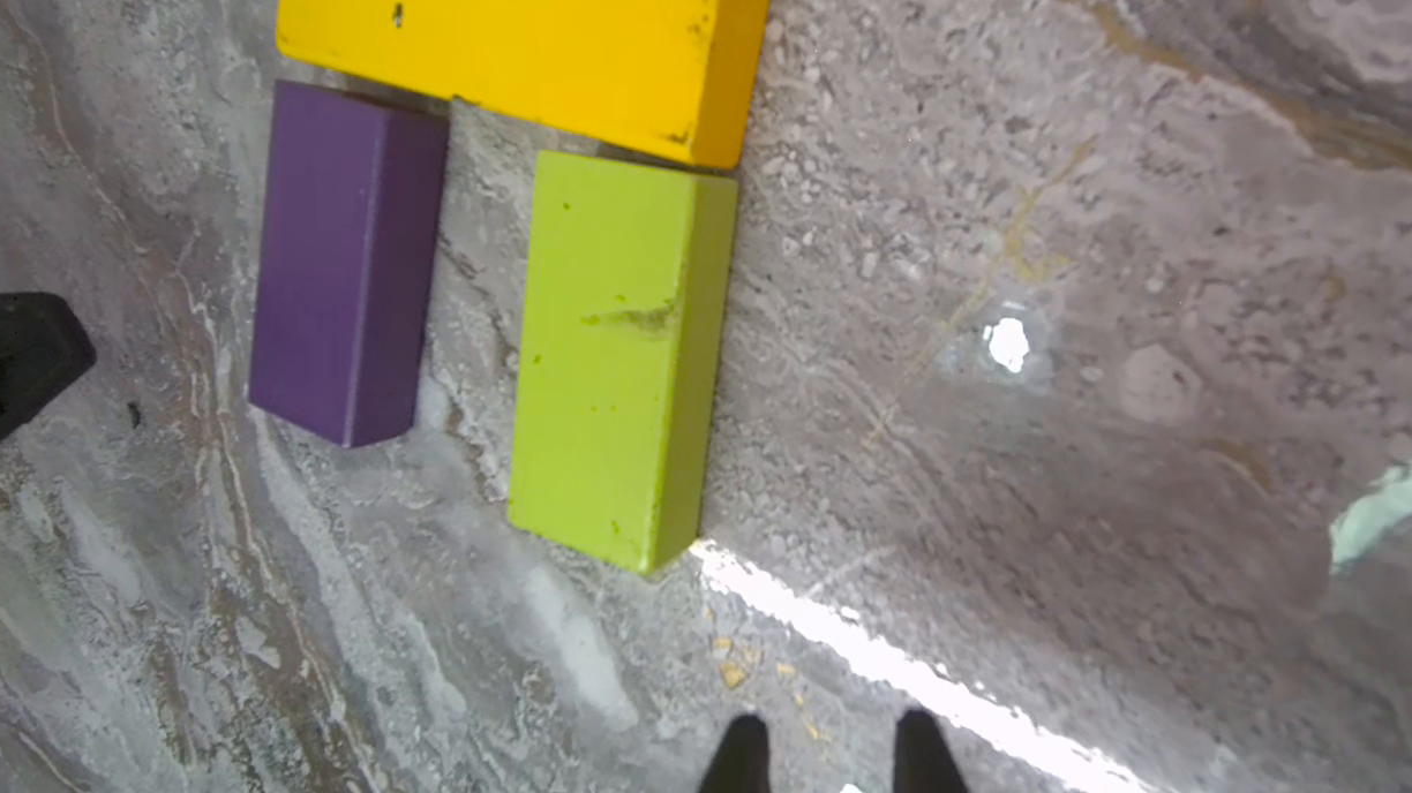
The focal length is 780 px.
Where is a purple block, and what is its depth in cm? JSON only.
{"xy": [355, 156], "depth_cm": 13.9}
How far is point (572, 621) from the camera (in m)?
0.150
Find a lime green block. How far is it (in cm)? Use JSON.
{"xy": [632, 228], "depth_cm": 11.9}
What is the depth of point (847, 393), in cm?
12.5
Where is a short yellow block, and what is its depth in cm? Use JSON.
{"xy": [586, 27], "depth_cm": 11.8}
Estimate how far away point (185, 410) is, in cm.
18.8
